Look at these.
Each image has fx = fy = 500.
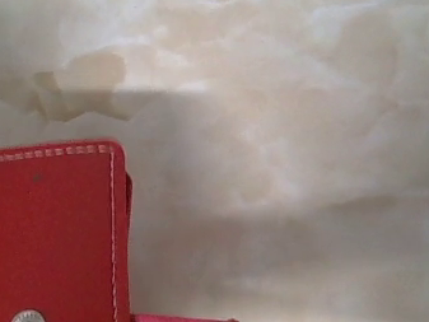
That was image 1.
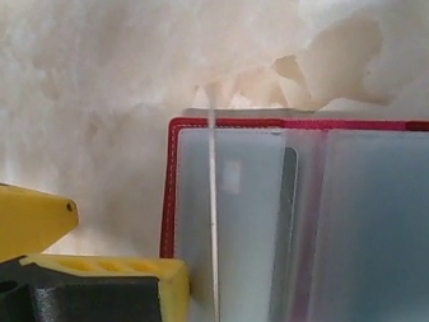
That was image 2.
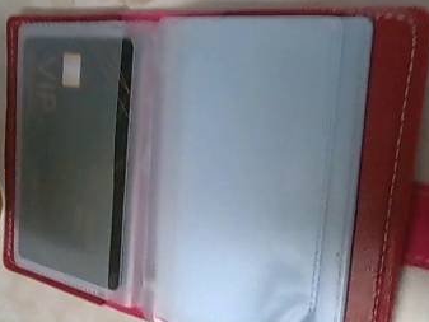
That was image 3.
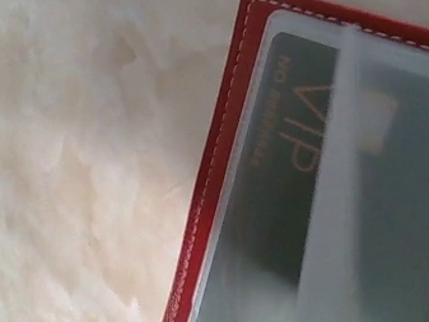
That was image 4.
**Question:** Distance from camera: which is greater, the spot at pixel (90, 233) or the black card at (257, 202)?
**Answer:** the spot at pixel (90, 233)

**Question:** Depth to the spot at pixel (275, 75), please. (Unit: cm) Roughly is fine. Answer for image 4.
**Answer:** 12 cm

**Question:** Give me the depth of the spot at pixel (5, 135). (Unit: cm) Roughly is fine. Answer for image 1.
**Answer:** 20 cm

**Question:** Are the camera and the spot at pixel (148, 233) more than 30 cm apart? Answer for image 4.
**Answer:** no

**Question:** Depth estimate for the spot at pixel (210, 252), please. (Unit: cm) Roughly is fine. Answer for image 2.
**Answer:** 18 cm

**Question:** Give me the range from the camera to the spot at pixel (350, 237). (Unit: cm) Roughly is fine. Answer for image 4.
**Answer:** 10 cm

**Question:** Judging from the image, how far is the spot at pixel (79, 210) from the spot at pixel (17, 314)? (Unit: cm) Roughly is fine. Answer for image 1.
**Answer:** 3 cm

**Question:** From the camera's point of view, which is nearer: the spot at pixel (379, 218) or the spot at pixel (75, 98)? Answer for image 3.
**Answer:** the spot at pixel (379, 218)

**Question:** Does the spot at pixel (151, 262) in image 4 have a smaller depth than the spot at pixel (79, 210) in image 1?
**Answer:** no

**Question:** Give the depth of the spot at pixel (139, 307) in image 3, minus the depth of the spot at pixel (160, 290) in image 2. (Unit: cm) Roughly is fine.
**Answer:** 3 cm

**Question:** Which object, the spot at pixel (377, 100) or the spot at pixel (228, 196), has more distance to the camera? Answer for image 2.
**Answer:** the spot at pixel (228, 196)

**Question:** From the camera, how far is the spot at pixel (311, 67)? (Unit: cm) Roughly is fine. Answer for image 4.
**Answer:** 11 cm

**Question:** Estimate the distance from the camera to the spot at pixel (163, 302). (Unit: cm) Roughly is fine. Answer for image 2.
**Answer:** 15 cm

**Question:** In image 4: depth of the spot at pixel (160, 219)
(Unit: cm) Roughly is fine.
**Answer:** 16 cm

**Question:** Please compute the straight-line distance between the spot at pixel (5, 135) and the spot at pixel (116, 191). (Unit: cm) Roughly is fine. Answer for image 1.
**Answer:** 9 cm

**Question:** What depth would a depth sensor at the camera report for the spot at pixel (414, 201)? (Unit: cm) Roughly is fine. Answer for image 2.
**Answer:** 13 cm

